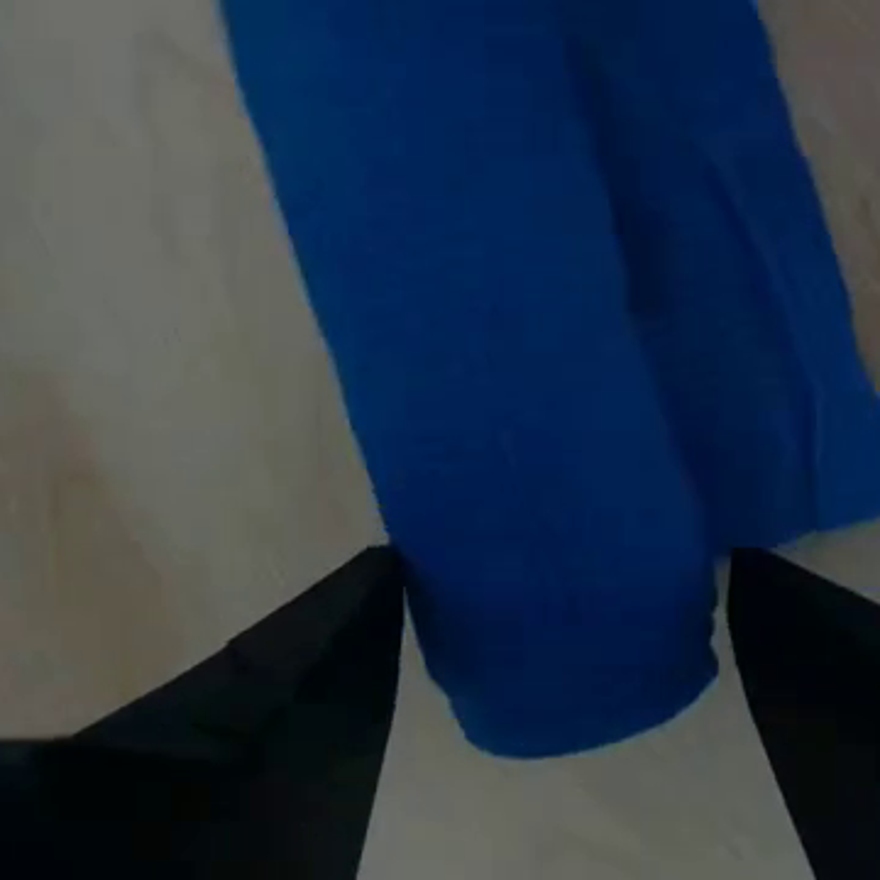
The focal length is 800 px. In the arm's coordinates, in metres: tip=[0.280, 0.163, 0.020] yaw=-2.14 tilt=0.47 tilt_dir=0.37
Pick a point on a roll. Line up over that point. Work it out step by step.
Roll: pixel (543, 441)
Going straight down, the gripper lands at: (567, 578)
Gap right in the image: about 0.002 m
Gap up in the image: about 0.020 m
Image right, in the arm's axes = (cos(yaw), sin(yaw)) = (cos(-2.14), sin(-2.14)) = (-0.539, -0.842)
Image up, in the arm's axes = (-sin(yaw), cos(yaw)) = (0.842, -0.539)
Move = gap right * image right + gap up * image up = 0.002 * (-0.539, -0.842) + 0.020 * (0.842, -0.539) = (0.016, -0.012) m
Target = tip + move = (0.280, 0.163) + (0.016, -0.012) = (0.296, 0.151) m
Length of the move = sqrt(0.016^2 + (-0.012)^2) = 0.02000 m
Already lined up (within 0.02 m)? 0.02000 >= 0.02, so no
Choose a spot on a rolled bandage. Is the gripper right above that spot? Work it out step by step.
Rolled bandage: pixel (556, 661)
Going straight down, the gripper lands at: (567, 578)
Gap right in the image: about 0.003 m
Gap up in the image: about -0.006 m
Image right, in the arm's axes = (cos(yaw), sin(yaw)) = (cos(-2.14), sin(-2.14)) = (-0.539, -0.842)
Image up, in the arm's axes = (-sin(yaw), cos(yaw)) = (0.842, -0.539)
Move = gap right * image right + gap up * image up = 0.003 * (-0.539, -0.842) + (-0.006) * (0.842, -0.539) = (-0.007, 0.001) m
Target = tip + move = (0.280, 0.163) + (-0.007, 0.001) = (0.273, 0.164) m
Length of the move = sqrt((-0.007)^2 + 0.001^2) = 0.007 m
Lined up (within 0.02 m)? 0.007 < 0.02, so yes
